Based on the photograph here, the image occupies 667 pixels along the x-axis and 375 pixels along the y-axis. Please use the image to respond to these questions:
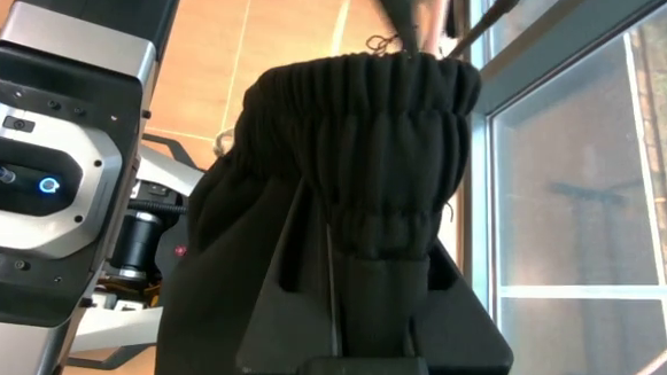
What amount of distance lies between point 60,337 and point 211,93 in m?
1.096

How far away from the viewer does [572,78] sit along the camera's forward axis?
1.186 m

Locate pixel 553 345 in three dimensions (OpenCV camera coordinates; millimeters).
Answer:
(652, 470, 1095)

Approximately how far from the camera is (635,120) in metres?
0.949

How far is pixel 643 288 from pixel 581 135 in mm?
466

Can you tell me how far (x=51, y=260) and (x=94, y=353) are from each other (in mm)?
647

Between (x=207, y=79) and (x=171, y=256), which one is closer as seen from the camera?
(x=171, y=256)

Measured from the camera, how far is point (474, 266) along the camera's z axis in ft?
4.316

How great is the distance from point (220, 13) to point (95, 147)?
1.191 meters

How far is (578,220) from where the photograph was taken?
1.081 m

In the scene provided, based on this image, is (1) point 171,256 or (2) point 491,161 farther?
(2) point 491,161

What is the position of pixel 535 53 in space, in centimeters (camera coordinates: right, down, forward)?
(64.5, -43.1, 119.2)

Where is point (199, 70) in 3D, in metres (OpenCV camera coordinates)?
(-0.487, -0.423, 1.307)

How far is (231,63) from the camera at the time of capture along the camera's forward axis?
4.409 feet

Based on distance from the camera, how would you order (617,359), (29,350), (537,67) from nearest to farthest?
(29,350) → (617,359) → (537,67)

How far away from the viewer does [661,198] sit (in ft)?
2.804

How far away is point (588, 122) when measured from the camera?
3.597 ft

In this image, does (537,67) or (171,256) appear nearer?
(171,256)

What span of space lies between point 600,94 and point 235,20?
1.245 meters

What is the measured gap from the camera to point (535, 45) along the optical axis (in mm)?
1164

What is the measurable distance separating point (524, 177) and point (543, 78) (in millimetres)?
349

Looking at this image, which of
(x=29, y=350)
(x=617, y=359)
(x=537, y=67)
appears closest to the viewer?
(x=29, y=350)

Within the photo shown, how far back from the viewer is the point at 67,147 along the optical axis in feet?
1.236
